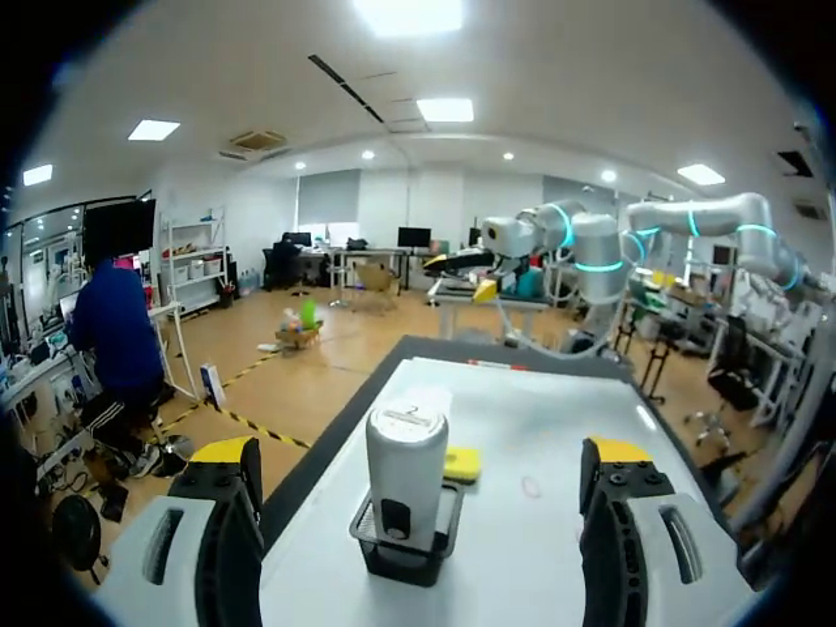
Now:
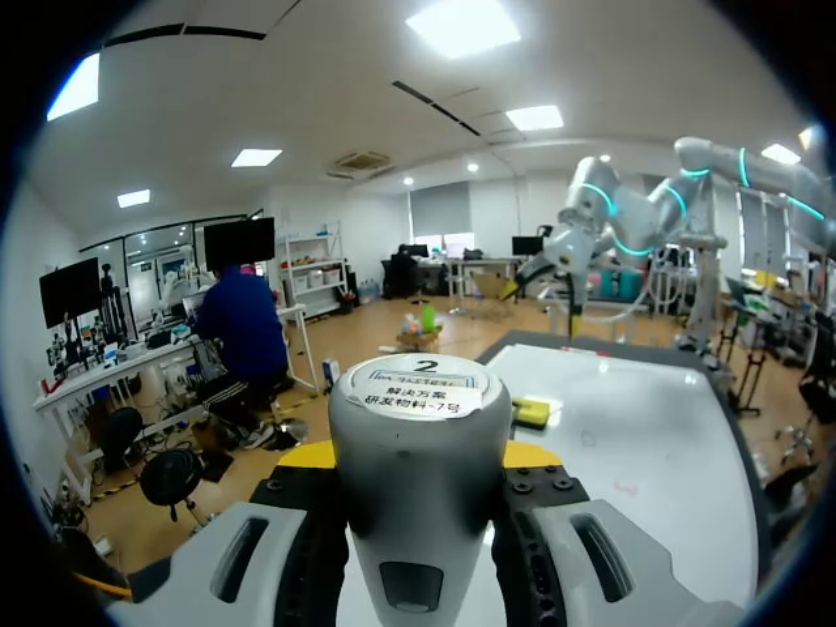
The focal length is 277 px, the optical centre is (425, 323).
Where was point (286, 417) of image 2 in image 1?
[170, 434]
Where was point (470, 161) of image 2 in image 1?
[367, 148]
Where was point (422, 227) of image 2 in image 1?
[308, 215]
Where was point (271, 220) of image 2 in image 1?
[152, 204]
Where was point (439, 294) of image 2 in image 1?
[320, 285]
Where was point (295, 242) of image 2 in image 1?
[179, 228]
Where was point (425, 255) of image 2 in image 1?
[308, 244]
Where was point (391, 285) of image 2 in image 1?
[271, 275]
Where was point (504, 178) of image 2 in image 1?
[398, 168]
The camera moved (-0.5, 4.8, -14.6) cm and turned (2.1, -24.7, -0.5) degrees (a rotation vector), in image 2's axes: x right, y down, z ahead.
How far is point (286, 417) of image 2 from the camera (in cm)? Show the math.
Same point in image 1: (170, 434)
Lens distortion: too large to triangulate
Depth ~ 178.4 cm
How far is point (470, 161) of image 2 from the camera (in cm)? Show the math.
Same point in image 1: (367, 148)
Lens distortion: too large to triangulate
Depth ~ 402.8 cm
